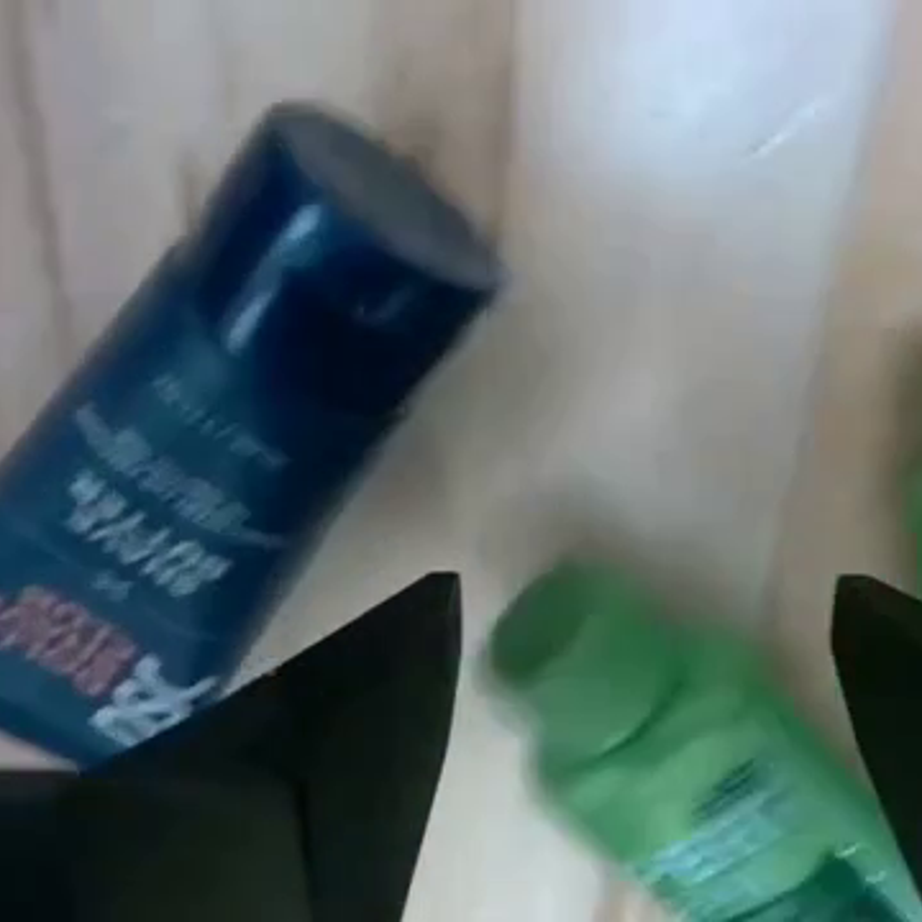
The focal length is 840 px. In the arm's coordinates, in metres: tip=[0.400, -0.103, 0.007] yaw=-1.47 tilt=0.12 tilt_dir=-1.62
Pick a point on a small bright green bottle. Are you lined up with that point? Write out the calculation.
Small bright green bottle: pixel (685, 746)
Going straight down, the gripper lands at: (642, 580)
Offset right in the image ~ 0.005 m
Offset up in the image ~ -0.020 m
Image right, in the arm's axes = (cos(yaw), sin(yaw)) = (cos(-1.47), sin(-1.47)) = (0.101, -0.995)
Image up, in the arm's axes = (-sin(yaw), cos(yaw)) = (0.995, 0.101)
Move = offset right * image right + offset up * image up = 0.005 * (0.101, -0.995) + (-0.020) * (0.995, 0.101) = (-0.019, -0.007) m
Goal = tip + move = (0.400, -0.103) + (-0.019, -0.007) = (0.381, -0.110) m
Length of the move = sqrt((-0.019)**2 + (-0.007)**2) = 0.02025 m
Lined up (within 0.02 m)? 0.02025 >= 0.02, so no
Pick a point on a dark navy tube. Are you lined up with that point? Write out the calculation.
Dark navy tube: pixel (172, 541)
Going straight down, the gripper lands at: (642, 580)
Offset right in the image ~ -0.056 m
Offset up in the image ~ 0.016 m
Image right, in the arm's axes = (cos(yaw), sin(yaw)) = (cos(-1.47), sin(-1.47)) = (0.101, -0.995)
Image up, in the arm's axes = (-sin(yaw), cos(yaw)) = (0.995, 0.101)
Move = offset right * image right + offset up * image up = -0.056 * (0.101, -0.995) + 0.016 * (0.995, 0.101) = (0.010, 0.057) m
Goal = tip + move = (0.400, -0.103) + (0.010, 0.057) = (0.410, -0.046) m
Length of the move = sqrt(0.010**2 + 0.057**2) = 0.058 m
Lined up (within 0.02 m)? 0.058 >= 0.02, so no
